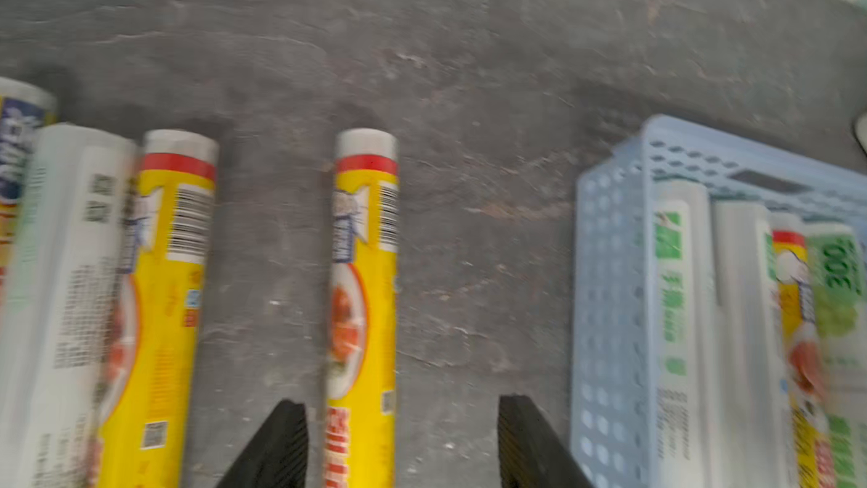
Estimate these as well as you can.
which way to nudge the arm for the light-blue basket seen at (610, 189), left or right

right

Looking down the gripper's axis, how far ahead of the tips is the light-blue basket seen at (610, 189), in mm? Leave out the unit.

192

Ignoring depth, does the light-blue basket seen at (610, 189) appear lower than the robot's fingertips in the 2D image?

no

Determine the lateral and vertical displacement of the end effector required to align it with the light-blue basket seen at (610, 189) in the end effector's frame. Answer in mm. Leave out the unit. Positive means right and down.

[149, 39]

